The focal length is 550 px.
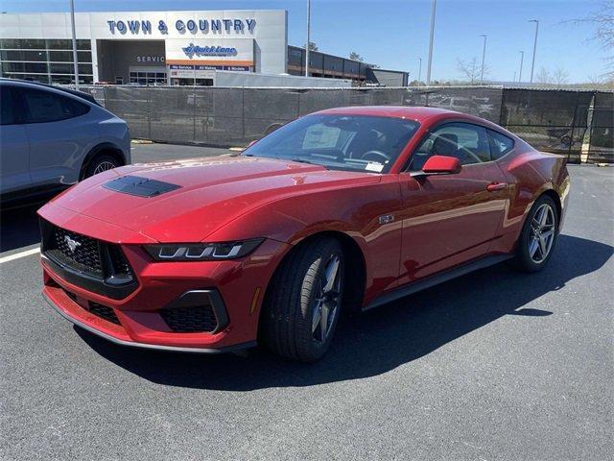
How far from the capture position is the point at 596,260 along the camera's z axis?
5949mm

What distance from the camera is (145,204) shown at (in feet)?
9.80

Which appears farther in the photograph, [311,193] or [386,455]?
[311,193]

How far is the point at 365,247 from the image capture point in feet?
11.1

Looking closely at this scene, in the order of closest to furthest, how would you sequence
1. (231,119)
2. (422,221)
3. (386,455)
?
(386,455) < (422,221) < (231,119)

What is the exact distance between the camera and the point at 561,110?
15.9 meters

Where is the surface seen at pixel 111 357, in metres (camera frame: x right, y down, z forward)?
(-1.14, 0.75, 3.20)

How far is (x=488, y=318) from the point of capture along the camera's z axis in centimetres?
419

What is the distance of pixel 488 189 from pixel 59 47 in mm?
55418

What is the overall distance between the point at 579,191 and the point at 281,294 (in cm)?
978

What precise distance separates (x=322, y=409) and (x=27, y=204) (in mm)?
4899

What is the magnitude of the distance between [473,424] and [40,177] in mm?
5395

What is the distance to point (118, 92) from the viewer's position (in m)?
19.8

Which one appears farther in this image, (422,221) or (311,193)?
(422,221)

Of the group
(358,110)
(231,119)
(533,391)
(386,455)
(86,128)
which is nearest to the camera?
(386,455)

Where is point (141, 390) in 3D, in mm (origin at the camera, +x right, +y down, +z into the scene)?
(-874, 843, 2877)

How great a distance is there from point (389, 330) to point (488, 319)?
873 millimetres

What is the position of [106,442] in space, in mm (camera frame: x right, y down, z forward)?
(-904, 951, 2451)

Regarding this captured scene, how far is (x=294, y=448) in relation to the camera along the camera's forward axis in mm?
2482

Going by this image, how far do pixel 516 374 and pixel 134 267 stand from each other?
7.64 feet

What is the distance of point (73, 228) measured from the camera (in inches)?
117

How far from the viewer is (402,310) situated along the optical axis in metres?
4.24

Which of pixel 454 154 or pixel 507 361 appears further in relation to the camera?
pixel 454 154
